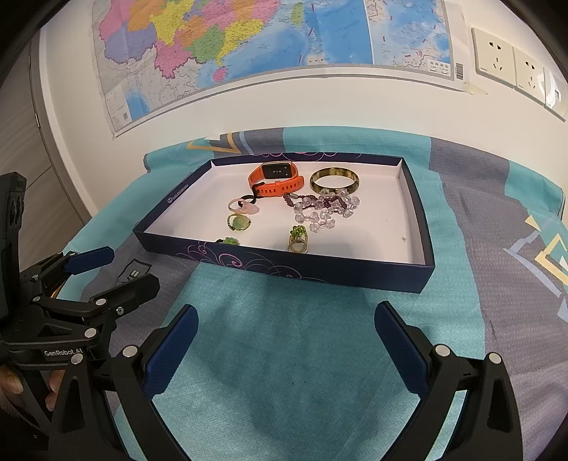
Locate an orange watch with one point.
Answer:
(274, 179)

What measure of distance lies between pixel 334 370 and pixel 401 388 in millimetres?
45

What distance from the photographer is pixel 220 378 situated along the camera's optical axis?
4.71 inches

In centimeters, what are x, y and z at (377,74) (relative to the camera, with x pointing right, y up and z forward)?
(14.2, 26.3, 23.5)

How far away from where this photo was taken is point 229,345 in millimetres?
136

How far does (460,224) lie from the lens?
177 mm

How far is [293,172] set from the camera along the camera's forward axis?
0.905ft

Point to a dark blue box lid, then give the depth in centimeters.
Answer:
(284, 269), 16.4 centimeters

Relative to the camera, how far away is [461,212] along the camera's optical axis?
0.19 meters

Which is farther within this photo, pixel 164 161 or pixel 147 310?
pixel 164 161

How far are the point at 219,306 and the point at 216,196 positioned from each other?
175 millimetres

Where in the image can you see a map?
(248, 42)

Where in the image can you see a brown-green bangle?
[335, 179]

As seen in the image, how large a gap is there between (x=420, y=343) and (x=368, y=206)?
0.575ft

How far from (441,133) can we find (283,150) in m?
0.28

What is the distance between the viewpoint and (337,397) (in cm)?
10.1

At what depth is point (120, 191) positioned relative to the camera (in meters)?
0.72

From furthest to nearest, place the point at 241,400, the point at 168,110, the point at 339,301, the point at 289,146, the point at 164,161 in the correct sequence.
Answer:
the point at 164,161 → the point at 168,110 → the point at 289,146 → the point at 339,301 → the point at 241,400

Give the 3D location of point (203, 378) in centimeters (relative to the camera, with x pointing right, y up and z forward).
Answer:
(-5.5, -9.1, 11.9)

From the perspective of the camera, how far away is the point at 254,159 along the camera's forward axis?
1.013 feet

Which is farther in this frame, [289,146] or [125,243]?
[289,146]

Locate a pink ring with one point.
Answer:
(243, 206)
